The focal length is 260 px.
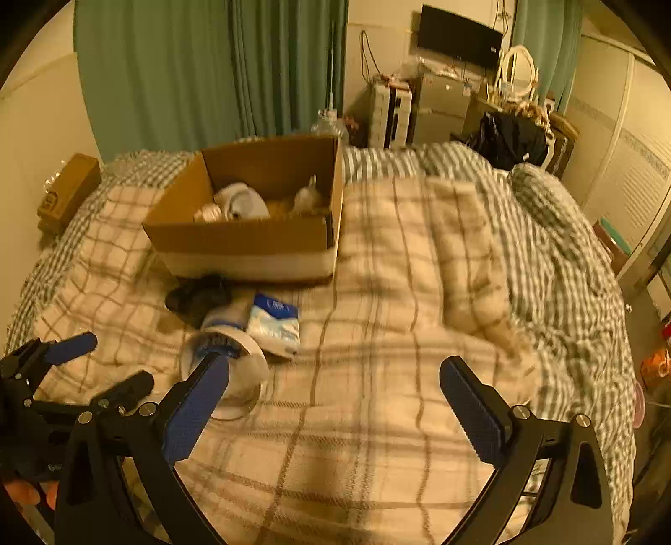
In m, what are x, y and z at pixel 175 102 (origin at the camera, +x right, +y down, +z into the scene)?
(-0.868, -0.971, 0.949)

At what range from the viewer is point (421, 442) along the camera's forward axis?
15.0cm

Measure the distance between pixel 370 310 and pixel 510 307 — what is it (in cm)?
17.5

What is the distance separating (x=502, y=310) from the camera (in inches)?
9.52

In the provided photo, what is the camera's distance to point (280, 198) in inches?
15.72

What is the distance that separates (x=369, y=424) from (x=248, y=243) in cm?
19.2

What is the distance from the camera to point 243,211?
0.288 metres

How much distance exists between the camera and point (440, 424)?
0.171 m

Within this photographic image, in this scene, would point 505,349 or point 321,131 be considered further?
point 321,131

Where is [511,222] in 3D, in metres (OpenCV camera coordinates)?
(0.269, -0.090, 0.321)

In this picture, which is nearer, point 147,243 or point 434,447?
point 434,447

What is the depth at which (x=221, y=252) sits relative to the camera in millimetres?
248

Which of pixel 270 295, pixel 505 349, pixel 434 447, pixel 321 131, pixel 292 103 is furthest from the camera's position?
pixel 292 103

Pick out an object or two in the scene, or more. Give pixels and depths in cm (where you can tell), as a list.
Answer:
- small brown box (69, 188)
- plaid blanket (399, 293): 28.0 cm
- small white toy (308, 194): 31.1 cm
- blue-and-white packet (275, 323): 24.0 cm
- black roll (199, 295): 25.9 cm
- white sock (241, 201): 28.6 cm

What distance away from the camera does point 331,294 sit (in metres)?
0.295

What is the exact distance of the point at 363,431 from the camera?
157mm

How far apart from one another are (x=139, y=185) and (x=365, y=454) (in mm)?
586

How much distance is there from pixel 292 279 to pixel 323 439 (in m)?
0.179
